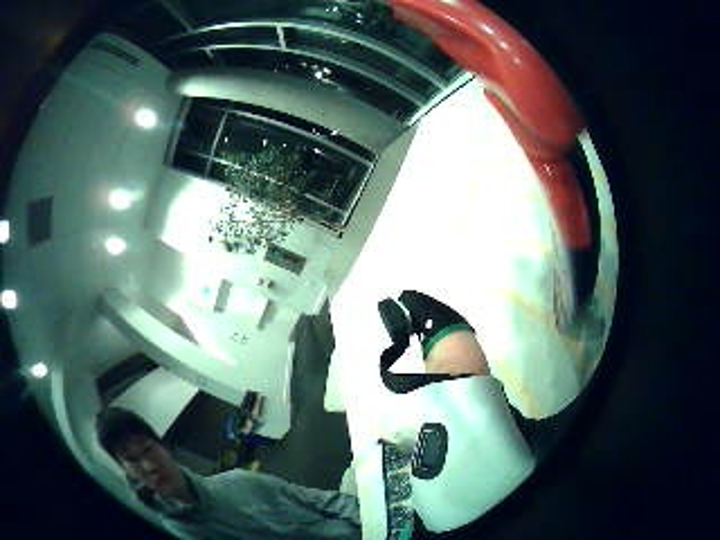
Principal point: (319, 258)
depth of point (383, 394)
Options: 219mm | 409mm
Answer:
219mm
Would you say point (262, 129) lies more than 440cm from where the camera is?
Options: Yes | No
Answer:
No
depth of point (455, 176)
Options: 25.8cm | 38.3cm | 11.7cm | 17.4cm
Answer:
25.8cm
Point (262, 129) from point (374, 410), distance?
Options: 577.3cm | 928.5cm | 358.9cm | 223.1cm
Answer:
358.9cm
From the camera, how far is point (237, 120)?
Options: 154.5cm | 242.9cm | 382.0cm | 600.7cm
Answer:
242.9cm
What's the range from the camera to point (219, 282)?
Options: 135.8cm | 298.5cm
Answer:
298.5cm
